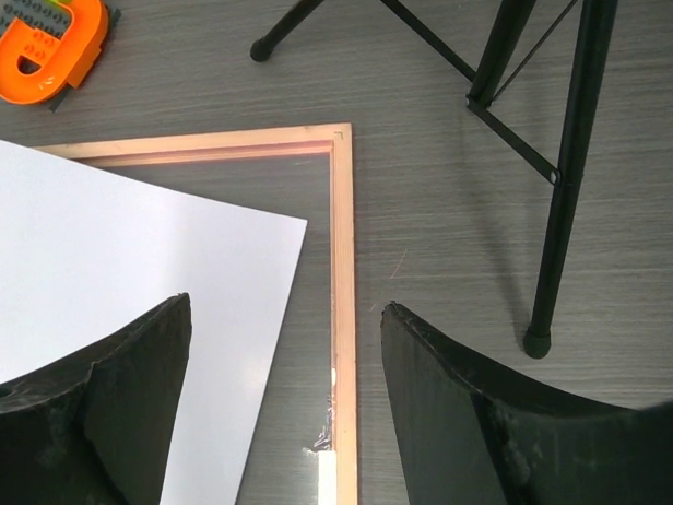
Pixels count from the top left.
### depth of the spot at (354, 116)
Roughly 43.1 cm from the viewpoint.

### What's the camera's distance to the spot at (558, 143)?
Maybe 41.1 cm.

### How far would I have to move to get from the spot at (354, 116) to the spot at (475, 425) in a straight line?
About 38.7 cm.

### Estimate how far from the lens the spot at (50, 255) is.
38.5 cm from the camera.

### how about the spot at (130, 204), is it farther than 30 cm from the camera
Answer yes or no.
yes

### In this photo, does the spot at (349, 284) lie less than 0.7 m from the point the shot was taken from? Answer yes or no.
yes

